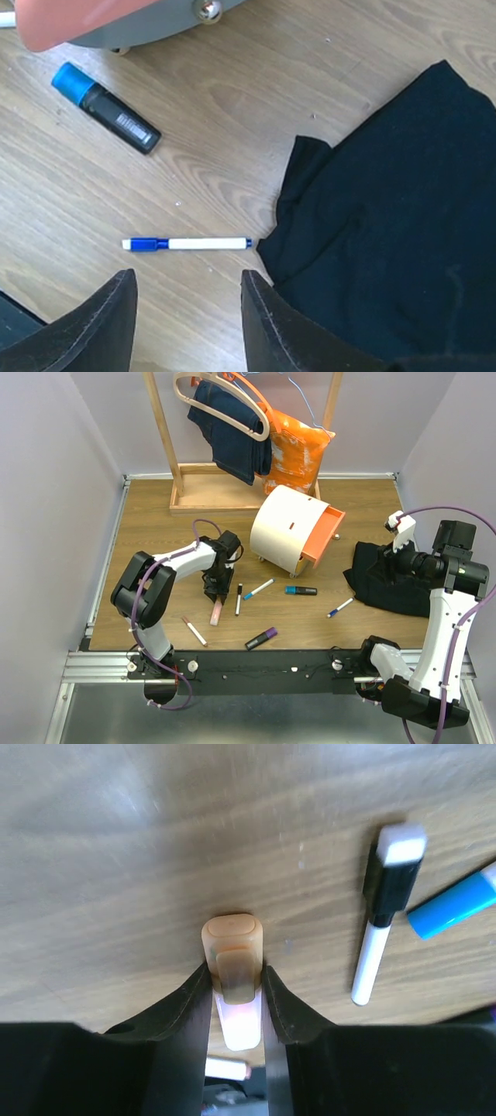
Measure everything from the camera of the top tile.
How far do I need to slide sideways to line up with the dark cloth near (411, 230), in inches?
right 6.9 inches

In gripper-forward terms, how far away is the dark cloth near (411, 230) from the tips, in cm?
15.0 centimeters

